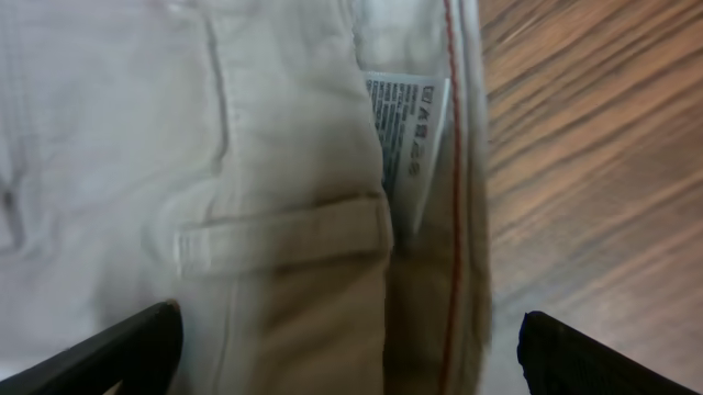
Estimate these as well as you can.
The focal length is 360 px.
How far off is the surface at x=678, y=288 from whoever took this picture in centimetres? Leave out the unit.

12.3

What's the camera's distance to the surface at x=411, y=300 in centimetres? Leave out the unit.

11.9

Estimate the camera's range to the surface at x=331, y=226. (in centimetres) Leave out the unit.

11.0

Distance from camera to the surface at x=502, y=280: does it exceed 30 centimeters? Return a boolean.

false

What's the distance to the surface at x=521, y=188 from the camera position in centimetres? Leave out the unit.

12.2

